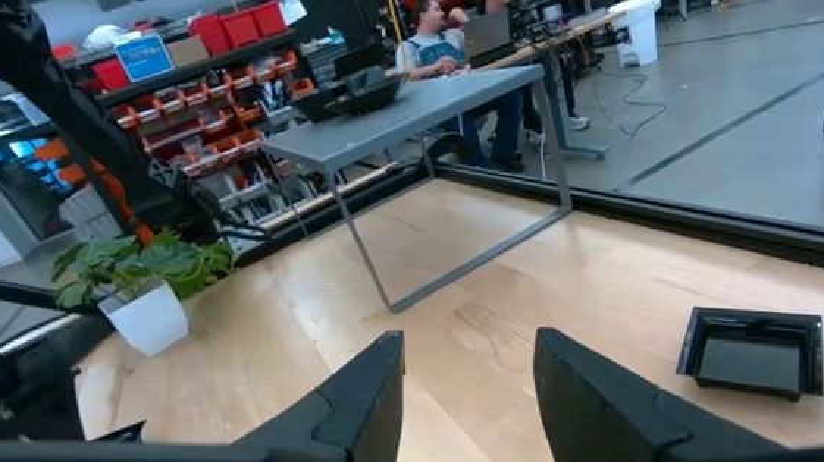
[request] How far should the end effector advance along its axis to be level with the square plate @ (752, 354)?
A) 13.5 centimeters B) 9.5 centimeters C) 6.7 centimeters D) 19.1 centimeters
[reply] A
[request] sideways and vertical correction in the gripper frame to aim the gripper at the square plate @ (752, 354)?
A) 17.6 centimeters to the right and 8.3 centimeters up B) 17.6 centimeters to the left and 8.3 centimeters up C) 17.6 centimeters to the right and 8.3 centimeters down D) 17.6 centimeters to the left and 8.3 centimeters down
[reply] C
